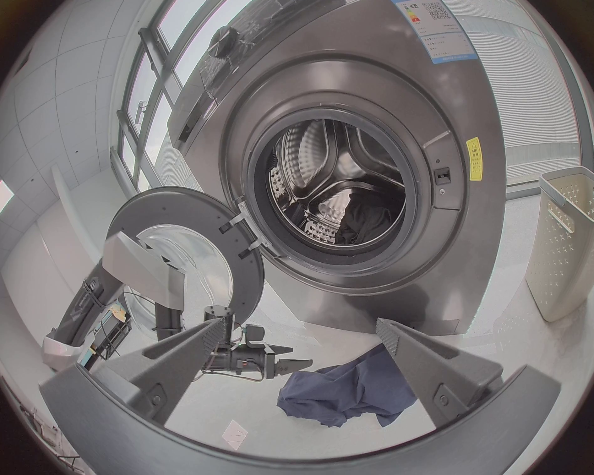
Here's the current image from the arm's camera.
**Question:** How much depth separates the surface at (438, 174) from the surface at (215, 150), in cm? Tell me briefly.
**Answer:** 13.3cm behind.

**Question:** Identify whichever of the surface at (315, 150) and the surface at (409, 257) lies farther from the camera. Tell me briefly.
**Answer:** The surface at (315, 150), by depth.

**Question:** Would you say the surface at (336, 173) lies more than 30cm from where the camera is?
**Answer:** Yes

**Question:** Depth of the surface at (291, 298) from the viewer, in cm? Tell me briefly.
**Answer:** Around 53.3cm.

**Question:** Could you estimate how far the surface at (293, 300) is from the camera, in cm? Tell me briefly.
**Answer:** 53.6cm or so.

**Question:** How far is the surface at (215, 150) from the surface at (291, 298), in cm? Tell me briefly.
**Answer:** roughly 48.3cm

